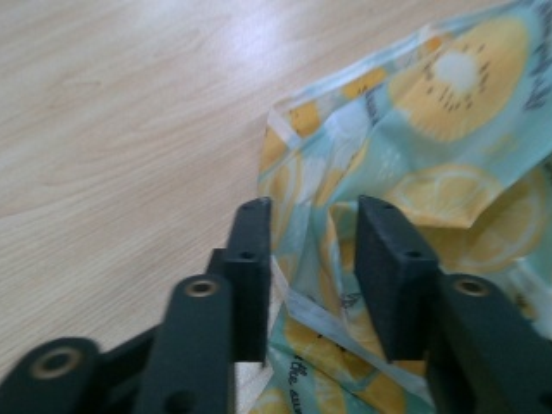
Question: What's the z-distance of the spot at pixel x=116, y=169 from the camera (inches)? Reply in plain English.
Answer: The camera is 8 inches from the spot at pixel x=116, y=169.

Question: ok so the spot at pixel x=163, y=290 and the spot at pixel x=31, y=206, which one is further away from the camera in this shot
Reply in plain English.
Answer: The more distant is the spot at pixel x=31, y=206.

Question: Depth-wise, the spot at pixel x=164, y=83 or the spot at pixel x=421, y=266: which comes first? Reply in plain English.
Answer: The closer one is the spot at pixel x=421, y=266.

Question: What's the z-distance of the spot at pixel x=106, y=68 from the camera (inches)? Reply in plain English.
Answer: Roughly 9 inches.

